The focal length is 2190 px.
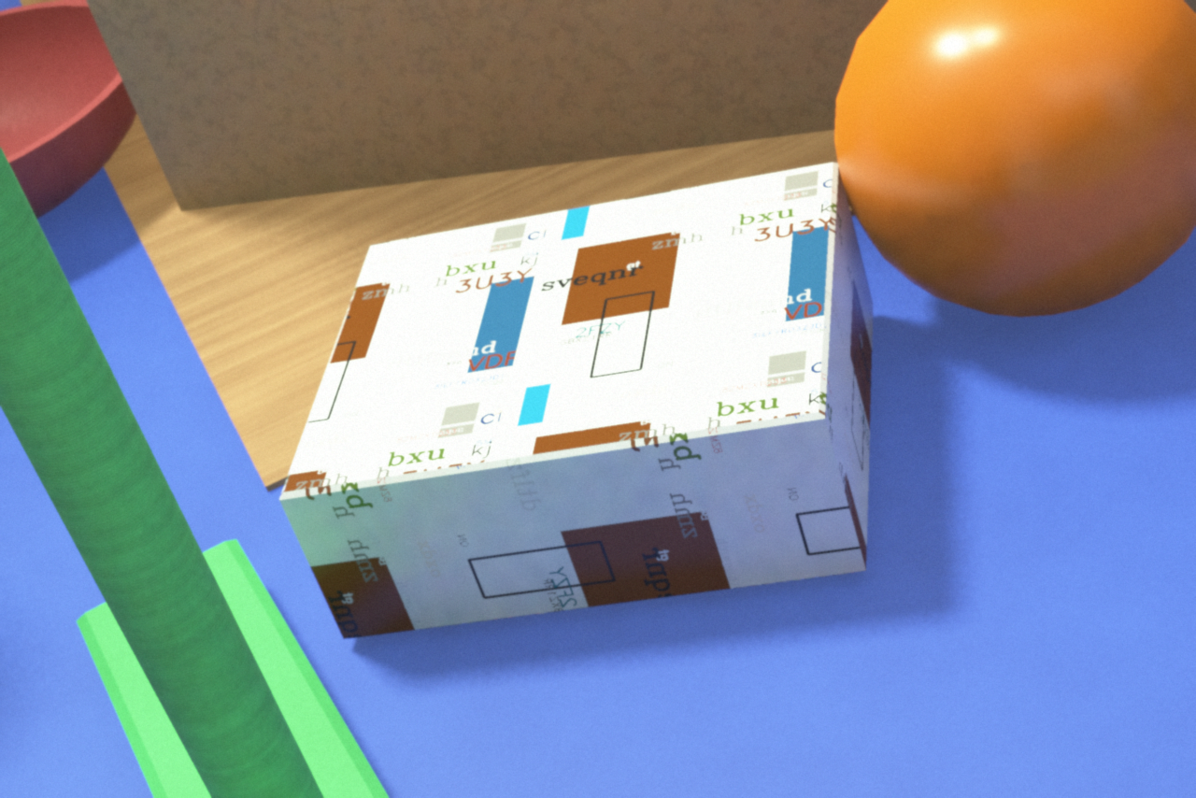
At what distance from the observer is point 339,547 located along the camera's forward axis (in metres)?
0.35

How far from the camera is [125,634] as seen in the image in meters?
0.28

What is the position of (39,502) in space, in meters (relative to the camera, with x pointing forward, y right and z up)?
(0.423, -0.108, -0.020)

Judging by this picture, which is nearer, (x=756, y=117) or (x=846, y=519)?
(x=846, y=519)

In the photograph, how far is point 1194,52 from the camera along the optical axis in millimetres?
352

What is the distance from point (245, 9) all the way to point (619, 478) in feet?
0.59

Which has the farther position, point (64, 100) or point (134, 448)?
point (64, 100)

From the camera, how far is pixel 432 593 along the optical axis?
35.1cm

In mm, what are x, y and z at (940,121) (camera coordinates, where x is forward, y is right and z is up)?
(348, 54, 44)

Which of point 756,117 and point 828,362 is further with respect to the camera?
point 756,117

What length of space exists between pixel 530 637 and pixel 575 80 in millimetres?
149

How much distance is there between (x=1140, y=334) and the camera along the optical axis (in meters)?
0.37

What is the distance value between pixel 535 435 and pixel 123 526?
8.5 centimetres

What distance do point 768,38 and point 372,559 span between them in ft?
0.50

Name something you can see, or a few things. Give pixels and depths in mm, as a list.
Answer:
- box (594, 409): 337 mm

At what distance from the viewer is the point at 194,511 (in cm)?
40.5

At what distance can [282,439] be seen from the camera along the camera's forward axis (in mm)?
414

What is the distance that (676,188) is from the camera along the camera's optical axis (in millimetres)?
449
